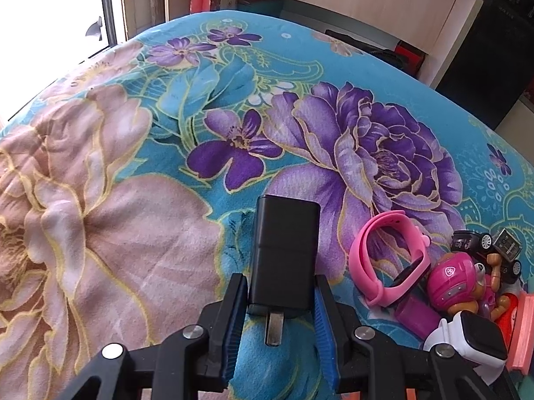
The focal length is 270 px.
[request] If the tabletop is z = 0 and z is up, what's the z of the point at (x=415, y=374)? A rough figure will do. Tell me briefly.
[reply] Measured up from the tabletop, the point at (x=415, y=374) is at 7 cm.
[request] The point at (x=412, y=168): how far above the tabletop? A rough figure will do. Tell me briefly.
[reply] Measured up from the tabletop, the point at (x=412, y=168) is at 0 cm.
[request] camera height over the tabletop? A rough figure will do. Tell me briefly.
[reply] The camera is 14 cm above the tabletop.
